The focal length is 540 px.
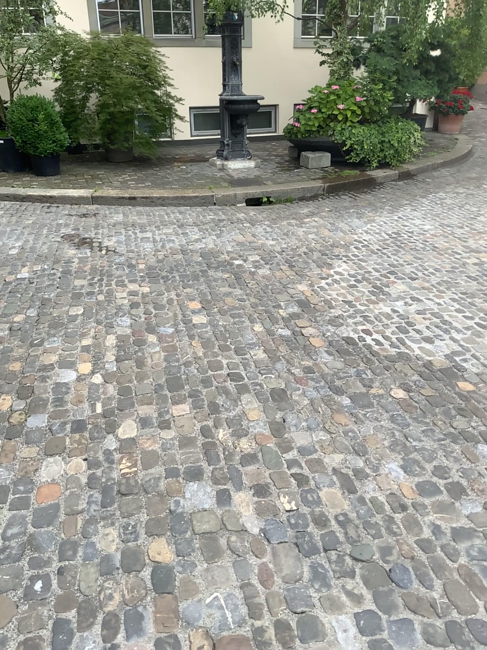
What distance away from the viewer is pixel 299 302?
391cm

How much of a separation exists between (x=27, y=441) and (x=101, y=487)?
48 centimetres

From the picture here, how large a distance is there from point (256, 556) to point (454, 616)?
647 millimetres

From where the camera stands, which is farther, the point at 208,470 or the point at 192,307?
the point at 192,307

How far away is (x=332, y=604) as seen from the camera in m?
1.71

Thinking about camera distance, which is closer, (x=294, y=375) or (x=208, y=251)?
(x=294, y=375)

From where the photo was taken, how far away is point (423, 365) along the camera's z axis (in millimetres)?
3084

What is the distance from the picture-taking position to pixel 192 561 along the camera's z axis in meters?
1.84

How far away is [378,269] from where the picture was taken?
454cm

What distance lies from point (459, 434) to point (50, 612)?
1.85 metres

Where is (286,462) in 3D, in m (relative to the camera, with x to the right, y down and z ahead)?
(0.19, 0.62, 2.32)

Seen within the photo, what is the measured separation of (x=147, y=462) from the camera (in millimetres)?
2309

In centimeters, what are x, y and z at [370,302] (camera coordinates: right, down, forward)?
(93, -11, 391)

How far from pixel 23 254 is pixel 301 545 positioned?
156 inches

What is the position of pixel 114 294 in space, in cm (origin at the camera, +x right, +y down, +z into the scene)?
(-95, -17, 399)

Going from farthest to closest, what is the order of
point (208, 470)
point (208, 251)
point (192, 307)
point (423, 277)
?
point (208, 251)
point (423, 277)
point (192, 307)
point (208, 470)

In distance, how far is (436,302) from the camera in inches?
154

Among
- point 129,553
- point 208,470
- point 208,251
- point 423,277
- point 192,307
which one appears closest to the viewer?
point 129,553

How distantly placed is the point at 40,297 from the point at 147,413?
1.74 m

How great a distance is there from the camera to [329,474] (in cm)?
225

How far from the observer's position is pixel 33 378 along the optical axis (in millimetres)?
2889

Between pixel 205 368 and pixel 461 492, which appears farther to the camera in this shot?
pixel 205 368

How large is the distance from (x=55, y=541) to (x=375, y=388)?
1.72 metres
